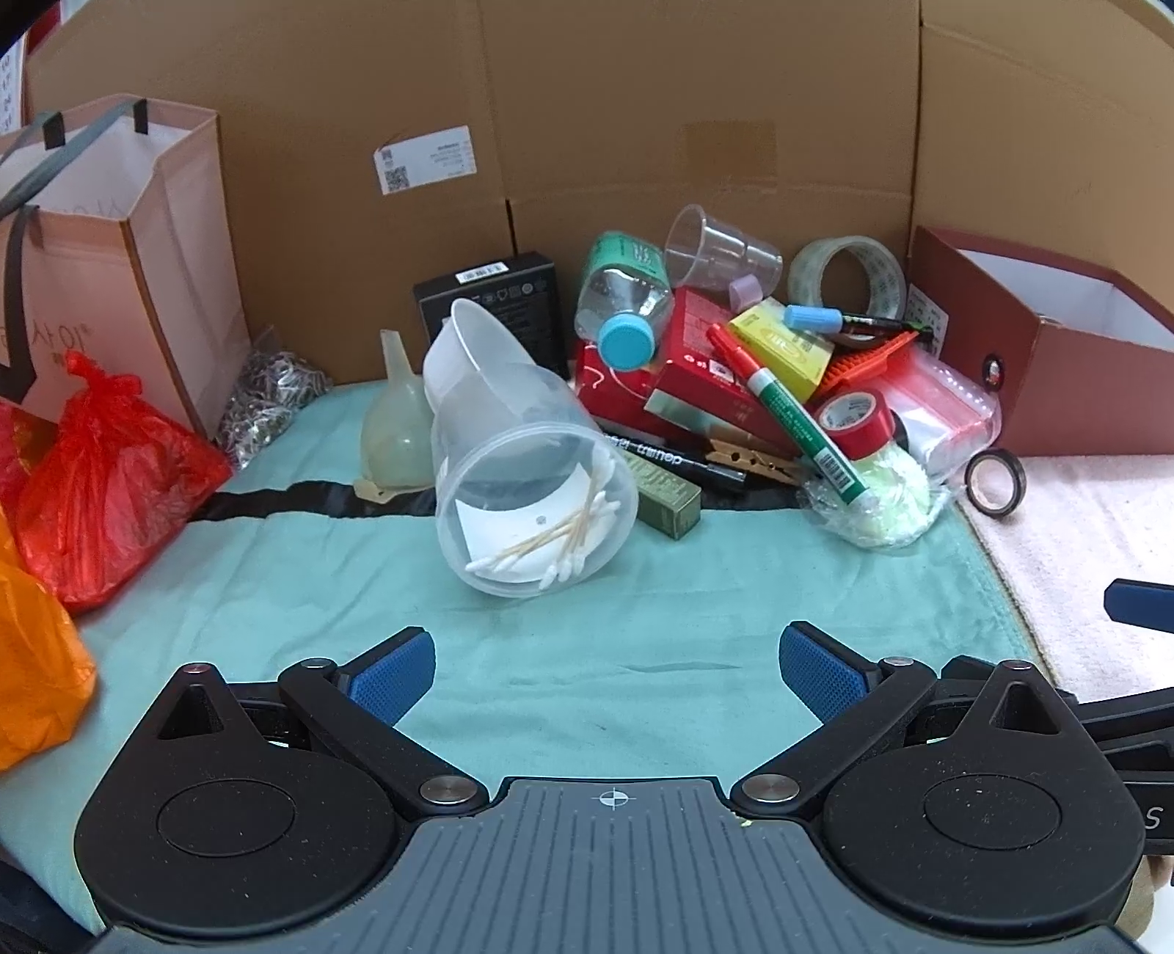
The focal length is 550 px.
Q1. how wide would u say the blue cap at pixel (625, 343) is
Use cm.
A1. 3.2 cm

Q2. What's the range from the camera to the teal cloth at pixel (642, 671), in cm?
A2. 23.2 cm

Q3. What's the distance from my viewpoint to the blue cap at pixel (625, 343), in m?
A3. 0.296 m

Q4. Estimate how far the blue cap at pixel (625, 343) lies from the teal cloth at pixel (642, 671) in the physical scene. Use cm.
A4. 17.4 cm

